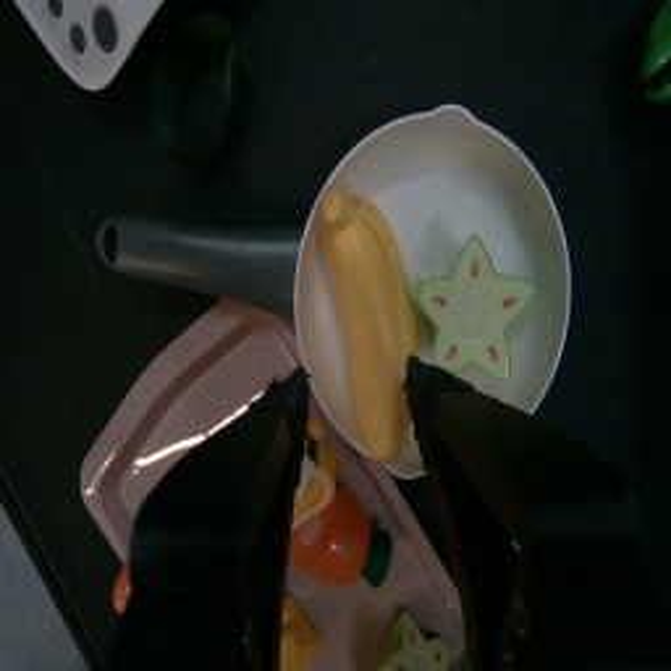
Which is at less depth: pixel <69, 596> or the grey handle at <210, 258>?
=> The grey handle at <210, 258>
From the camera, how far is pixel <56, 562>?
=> Roughly 25.3 centimetres
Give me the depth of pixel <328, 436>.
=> Roughly 21.4 centimetres
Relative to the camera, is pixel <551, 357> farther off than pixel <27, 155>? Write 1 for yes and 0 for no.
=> 0
